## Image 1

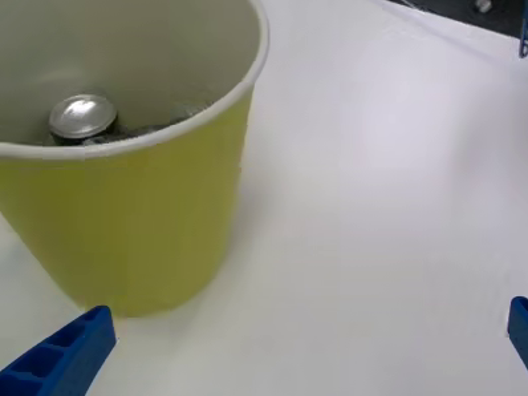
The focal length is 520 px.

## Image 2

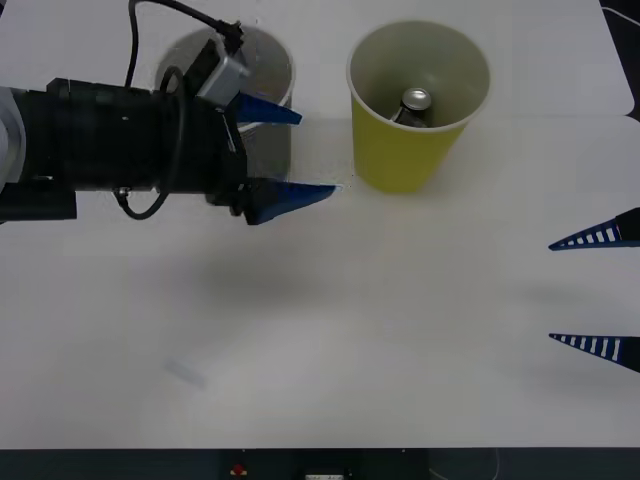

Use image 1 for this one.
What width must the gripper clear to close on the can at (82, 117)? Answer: 0.050 m
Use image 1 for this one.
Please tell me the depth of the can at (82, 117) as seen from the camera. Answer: 0.409 m
